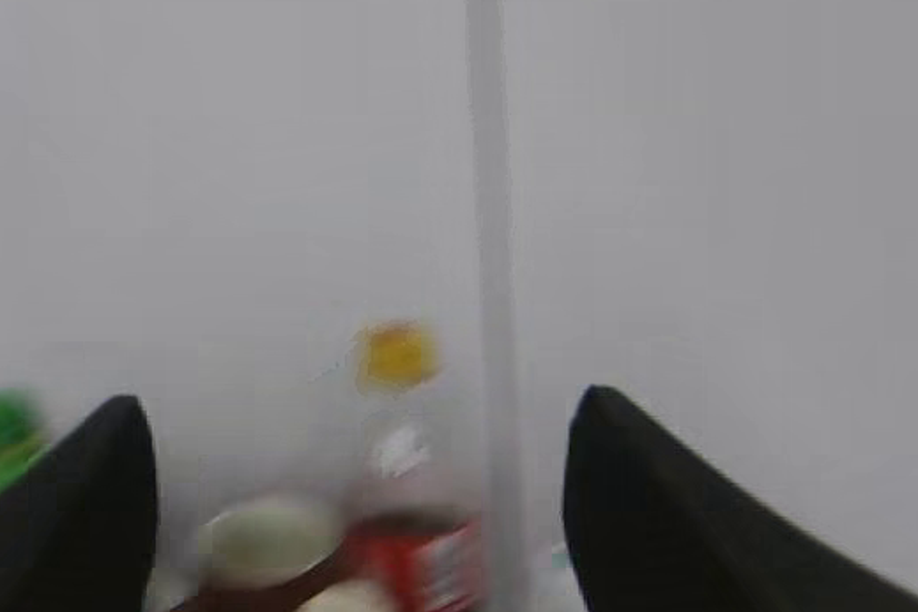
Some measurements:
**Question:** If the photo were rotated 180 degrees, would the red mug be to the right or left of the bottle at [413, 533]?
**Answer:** right

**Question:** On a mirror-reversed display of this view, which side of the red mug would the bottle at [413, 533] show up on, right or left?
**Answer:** left

